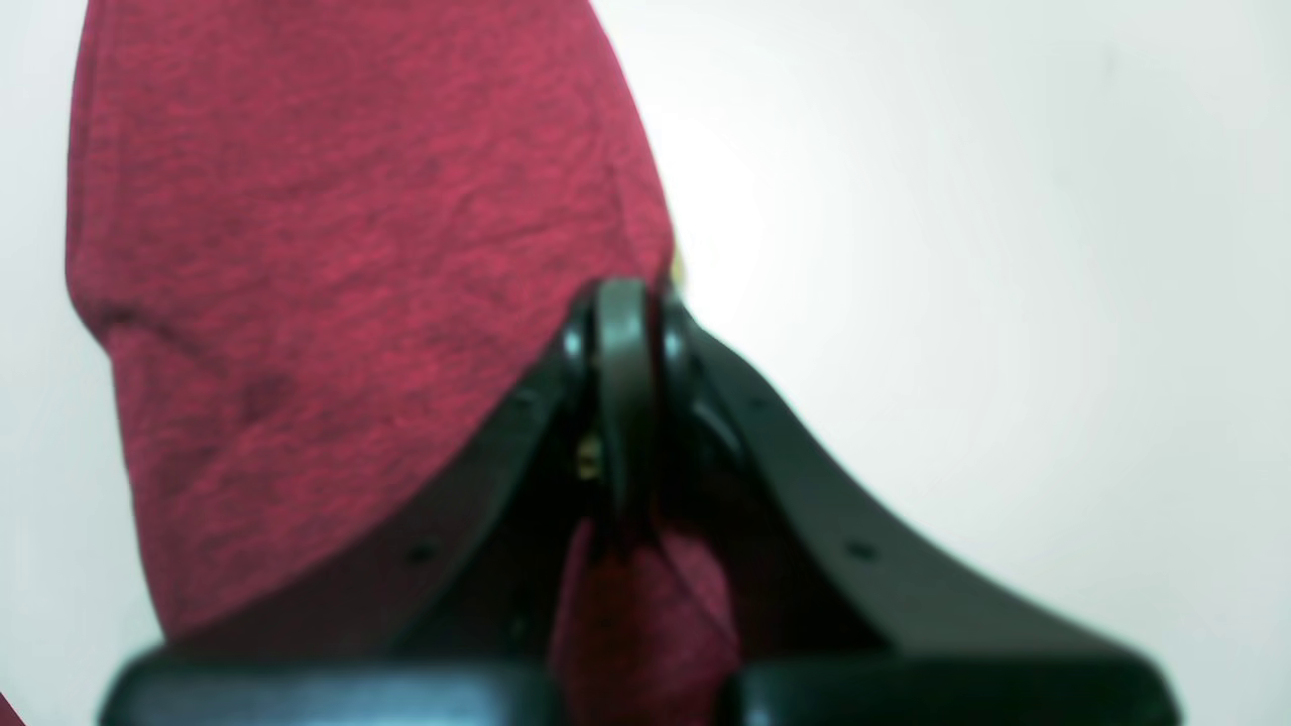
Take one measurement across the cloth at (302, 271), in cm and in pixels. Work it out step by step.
Actual size ≈ 13.1 cm
Edge pixels: (90, 329), (656, 176)
Size in the image = sqrt((656 - 90)^2 + (329 - 176)^2) = 586 px
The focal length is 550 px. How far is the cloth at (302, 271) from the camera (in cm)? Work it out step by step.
Depth = focal length * actual size / size in the image = 550 * 13.1 / 586 = 12.3 cm
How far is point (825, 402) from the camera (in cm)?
10.9
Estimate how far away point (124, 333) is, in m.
0.12
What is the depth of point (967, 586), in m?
0.05
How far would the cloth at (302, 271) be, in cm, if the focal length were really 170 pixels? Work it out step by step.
Depth = focal length * actual size / size in the image = 170 * 13.1 / 586 = 3.8 cm
